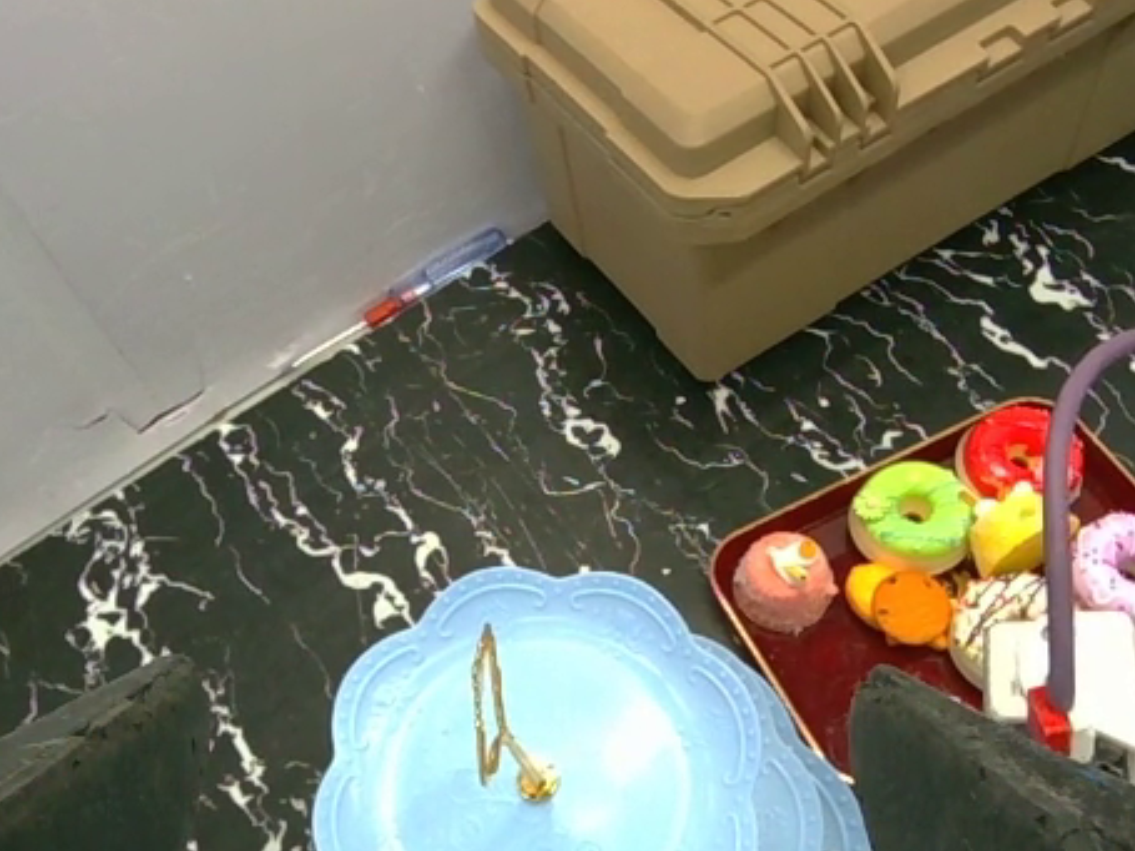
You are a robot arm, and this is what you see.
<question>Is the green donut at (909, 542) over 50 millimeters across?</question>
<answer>yes</answer>
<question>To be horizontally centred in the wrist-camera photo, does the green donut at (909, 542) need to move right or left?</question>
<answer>left</answer>
